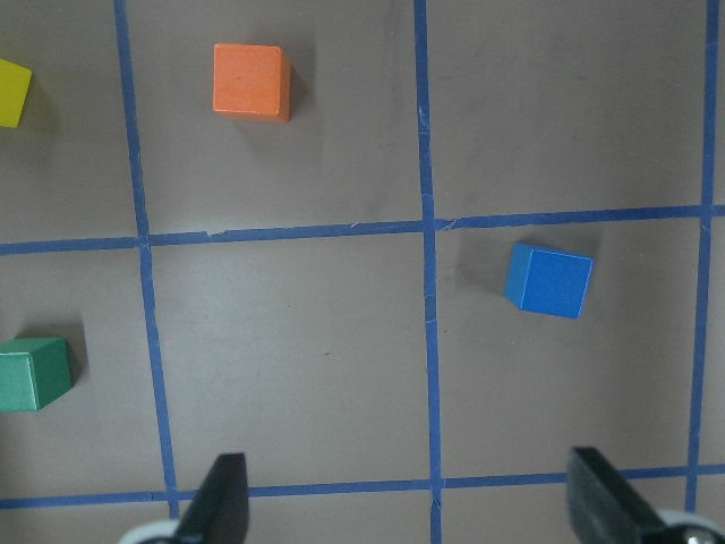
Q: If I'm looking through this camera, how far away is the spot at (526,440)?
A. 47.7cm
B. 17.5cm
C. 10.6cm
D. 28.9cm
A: A. 47.7cm
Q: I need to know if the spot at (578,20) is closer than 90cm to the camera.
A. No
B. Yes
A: B. Yes
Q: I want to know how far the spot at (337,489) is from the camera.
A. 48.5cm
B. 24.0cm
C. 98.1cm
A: A. 48.5cm
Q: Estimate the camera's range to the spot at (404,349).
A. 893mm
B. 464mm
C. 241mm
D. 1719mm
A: B. 464mm
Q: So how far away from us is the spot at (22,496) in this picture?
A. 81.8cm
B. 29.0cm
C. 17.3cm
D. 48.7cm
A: D. 48.7cm
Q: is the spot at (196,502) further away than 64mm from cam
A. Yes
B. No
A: A. Yes
